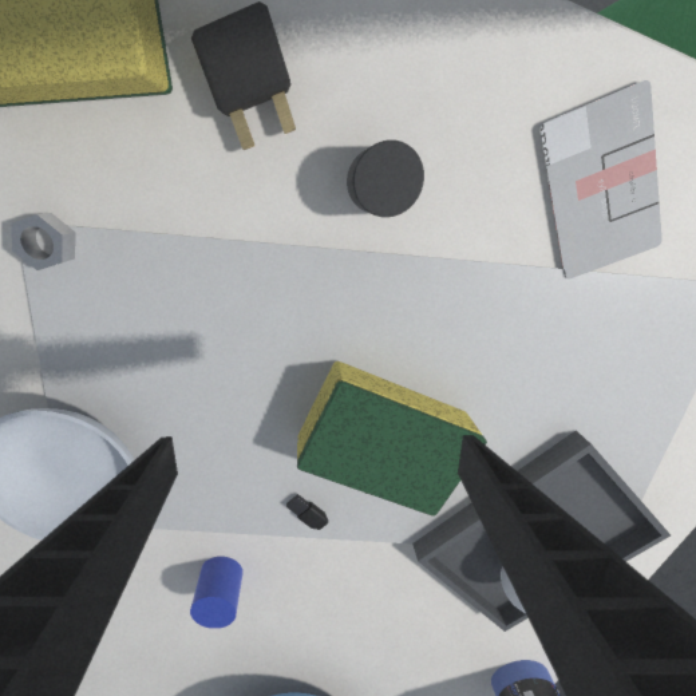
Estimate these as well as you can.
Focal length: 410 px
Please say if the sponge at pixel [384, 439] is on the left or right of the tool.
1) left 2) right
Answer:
2
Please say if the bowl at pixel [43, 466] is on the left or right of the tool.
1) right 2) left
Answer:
2
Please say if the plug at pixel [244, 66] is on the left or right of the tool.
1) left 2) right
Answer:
1
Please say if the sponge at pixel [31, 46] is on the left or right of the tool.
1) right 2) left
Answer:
2
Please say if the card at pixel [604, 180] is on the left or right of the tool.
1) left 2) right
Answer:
2
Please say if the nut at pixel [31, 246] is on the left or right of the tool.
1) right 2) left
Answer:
2
